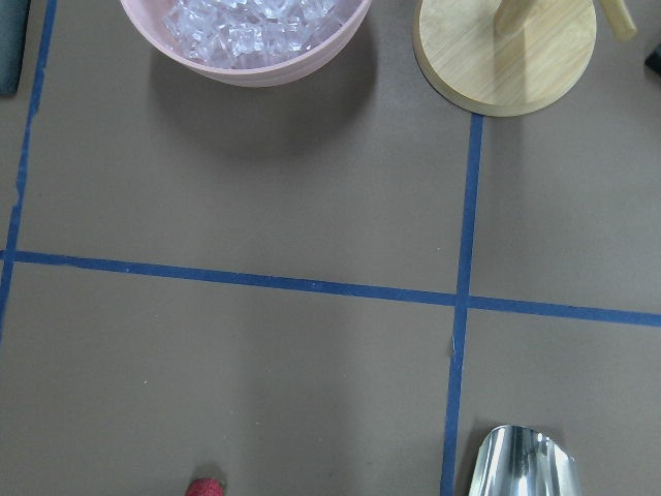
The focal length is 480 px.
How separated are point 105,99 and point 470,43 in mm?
325

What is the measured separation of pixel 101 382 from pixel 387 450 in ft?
0.818

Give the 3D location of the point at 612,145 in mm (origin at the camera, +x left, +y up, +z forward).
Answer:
(-232, 84, 394)

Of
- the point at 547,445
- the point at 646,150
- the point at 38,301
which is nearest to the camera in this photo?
the point at 547,445

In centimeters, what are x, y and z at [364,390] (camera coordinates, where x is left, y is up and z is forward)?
(-2.7, -11.8, 39.3)

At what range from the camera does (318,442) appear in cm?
39.2

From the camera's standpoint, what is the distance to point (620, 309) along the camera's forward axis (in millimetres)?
382

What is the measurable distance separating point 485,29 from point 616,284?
0.235 metres

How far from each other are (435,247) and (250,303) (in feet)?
0.534

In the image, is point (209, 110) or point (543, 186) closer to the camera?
point (543, 186)

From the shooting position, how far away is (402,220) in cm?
40.2

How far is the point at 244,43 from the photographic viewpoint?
14.53 inches

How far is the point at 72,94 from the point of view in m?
0.438

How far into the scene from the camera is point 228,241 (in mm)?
413

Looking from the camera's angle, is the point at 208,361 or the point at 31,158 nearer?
the point at 208,361

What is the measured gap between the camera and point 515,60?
15.53 inches

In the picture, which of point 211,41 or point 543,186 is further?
point 543,186

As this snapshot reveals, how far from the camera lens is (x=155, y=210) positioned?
0.421 meters

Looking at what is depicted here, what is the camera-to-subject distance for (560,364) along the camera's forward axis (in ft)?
1.253

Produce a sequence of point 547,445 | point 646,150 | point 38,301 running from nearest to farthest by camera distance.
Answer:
point 547,445
point 646,150
point 38,301

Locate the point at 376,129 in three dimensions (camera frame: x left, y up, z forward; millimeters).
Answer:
(-38, 101, 411)

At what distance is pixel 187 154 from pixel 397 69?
0.198m

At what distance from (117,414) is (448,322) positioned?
291 mm
